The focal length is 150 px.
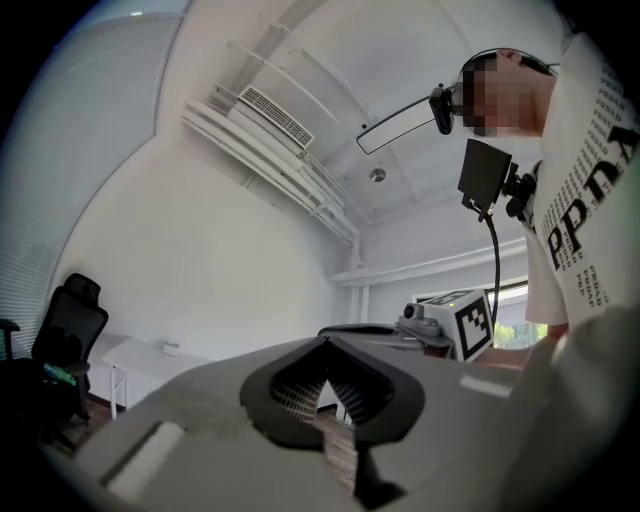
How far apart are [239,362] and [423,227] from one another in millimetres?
2435

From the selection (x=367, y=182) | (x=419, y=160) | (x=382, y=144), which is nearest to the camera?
(x=382, y=144)

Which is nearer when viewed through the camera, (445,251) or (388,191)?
(445,251)

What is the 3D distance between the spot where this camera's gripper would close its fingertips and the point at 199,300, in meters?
1.57

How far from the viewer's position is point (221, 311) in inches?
49.29

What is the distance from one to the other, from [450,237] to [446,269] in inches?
20.79

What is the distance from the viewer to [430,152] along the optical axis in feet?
4.82

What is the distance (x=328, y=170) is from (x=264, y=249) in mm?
1442

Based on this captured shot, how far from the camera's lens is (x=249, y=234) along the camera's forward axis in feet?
5.32

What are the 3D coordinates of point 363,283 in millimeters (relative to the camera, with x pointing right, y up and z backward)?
(576, -364, -2048)

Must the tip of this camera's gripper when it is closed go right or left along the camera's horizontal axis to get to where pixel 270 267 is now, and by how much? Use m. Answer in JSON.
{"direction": "left", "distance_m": 0.616}

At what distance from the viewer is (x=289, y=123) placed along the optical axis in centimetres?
121.5

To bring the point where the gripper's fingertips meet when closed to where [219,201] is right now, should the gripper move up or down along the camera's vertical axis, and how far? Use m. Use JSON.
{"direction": "up", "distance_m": 0.677}

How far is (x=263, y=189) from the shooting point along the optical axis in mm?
1858

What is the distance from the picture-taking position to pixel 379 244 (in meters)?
2.26

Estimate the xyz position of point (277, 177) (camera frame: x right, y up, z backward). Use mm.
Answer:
(-528, 948, -1627)

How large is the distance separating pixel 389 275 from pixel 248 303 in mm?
1639

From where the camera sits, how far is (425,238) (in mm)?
1852

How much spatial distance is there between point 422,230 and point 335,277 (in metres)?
1.44

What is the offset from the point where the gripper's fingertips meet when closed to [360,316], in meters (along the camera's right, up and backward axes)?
(0.525, -0.770, -1.880)

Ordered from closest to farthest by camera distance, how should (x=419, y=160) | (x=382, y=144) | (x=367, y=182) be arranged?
(x=382, y=144) < (x=419, y=160) < (x=367, y=182)

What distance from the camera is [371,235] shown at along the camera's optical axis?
2.41m

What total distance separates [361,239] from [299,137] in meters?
1.75

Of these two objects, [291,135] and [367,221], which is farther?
[367,221]

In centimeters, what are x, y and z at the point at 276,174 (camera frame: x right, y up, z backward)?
(-53.4, 97.3, -159.9)

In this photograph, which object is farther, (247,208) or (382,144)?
(247,208)

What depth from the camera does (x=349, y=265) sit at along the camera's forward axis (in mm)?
2486
